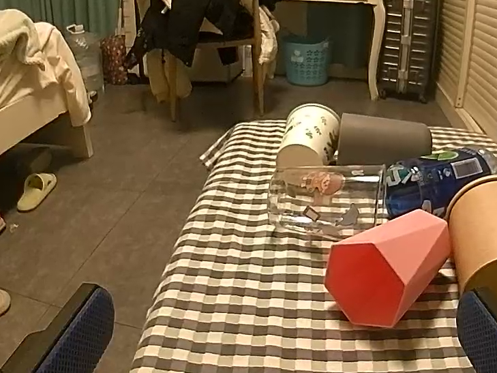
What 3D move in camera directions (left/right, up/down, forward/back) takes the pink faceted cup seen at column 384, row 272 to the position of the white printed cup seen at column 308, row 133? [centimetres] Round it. left 4, up 10, forward 19
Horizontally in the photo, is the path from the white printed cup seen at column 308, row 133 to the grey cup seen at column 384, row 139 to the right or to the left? right
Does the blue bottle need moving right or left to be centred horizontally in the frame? left
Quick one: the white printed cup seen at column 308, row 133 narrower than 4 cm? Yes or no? No
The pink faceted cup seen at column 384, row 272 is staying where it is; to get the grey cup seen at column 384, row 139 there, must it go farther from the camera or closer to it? closer
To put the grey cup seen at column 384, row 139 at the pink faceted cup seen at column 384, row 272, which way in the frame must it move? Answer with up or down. down
